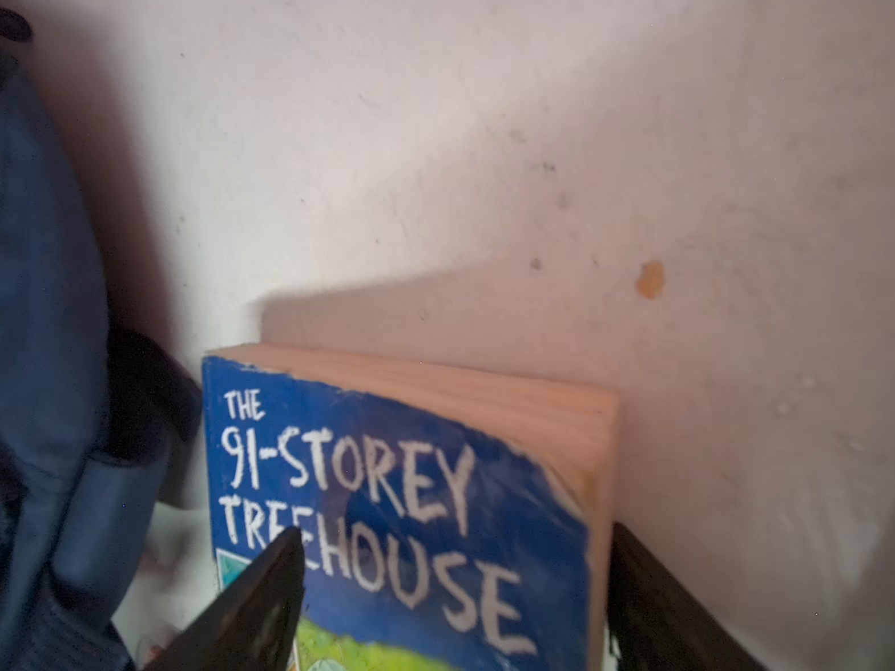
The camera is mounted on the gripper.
Up/down to aim the gripper at the cover at <400, 490> (camera frame): up
the bag at <15, 342> relative offset (hand frame) (inches; count right and up and forward as positive): [-6.4, 0.7, 2.5]
the cover at <400, 490> side relative to gripper (left/right): left
